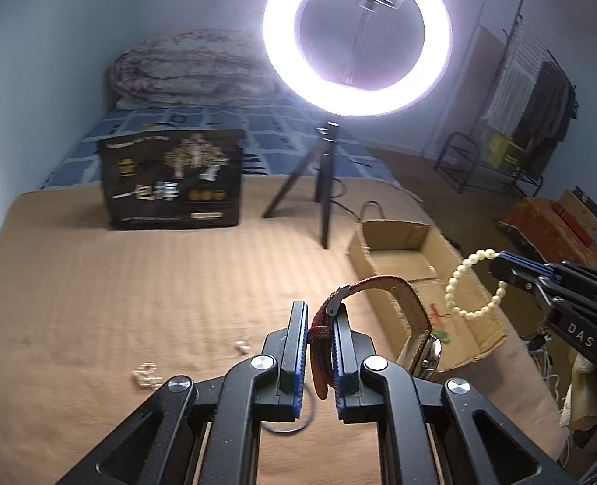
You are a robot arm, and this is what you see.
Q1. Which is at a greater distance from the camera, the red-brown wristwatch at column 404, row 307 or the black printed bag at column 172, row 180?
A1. That would be the black printed bag.

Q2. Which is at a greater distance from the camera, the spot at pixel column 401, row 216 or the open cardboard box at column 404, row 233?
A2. That would be the spot at pixel column 401, row 216.

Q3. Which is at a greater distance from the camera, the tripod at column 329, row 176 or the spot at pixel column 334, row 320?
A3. That would be the tripod at column 329, row 176.

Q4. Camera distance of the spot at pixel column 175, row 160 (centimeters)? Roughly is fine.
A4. The depth is 37 centimeters.

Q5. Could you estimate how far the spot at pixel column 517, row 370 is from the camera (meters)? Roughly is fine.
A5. That's 0.31 meters.

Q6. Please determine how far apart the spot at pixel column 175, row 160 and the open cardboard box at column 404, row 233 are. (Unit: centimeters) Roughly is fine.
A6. Approximately 40 centimeters.

